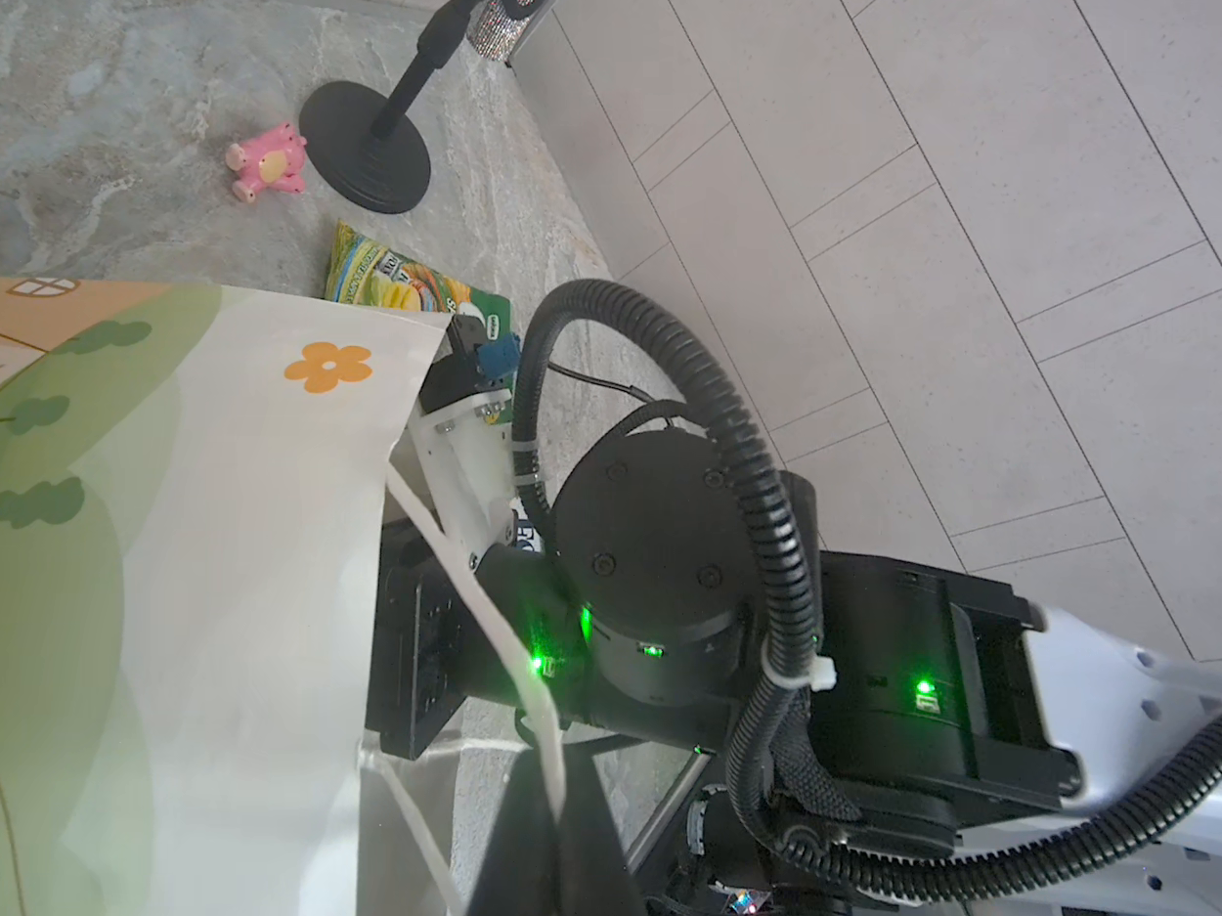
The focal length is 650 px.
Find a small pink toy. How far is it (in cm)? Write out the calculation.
Pixel: (264, 160)
Edge pixels: (231, 170), (304, 155)
Apparent size = sqrt((304 - 231)^2 + (170 - 155)^2) = 75 px
Physical size: about 5.1 cm
Depth = focal length * physical size / apparent size = 650 * 5.1 / 75 = 44.2 cm
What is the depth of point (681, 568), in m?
0.16
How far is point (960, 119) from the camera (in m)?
0.56
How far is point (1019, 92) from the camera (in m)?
0.54
